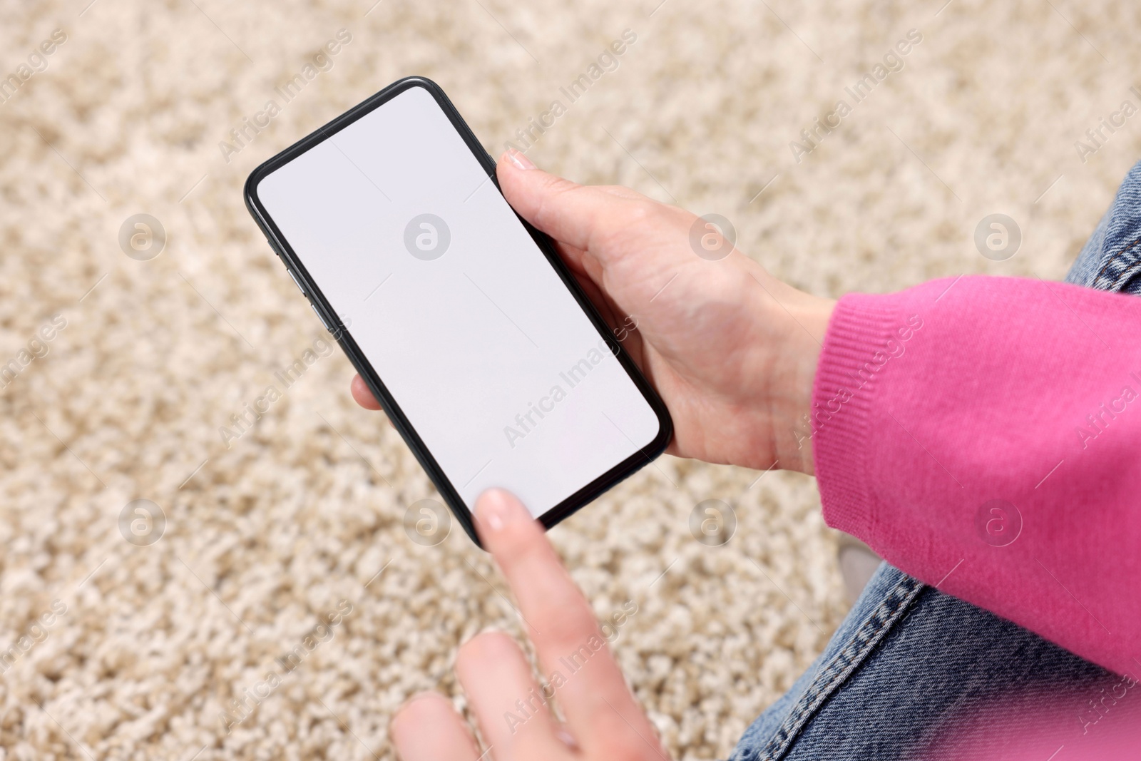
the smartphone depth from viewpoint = 0.286 meters
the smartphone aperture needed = 0.074 meters
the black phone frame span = 0.148 meters
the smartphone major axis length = 0.147 meters
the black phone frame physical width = 0.074 meters
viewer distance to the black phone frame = 0.283 meters
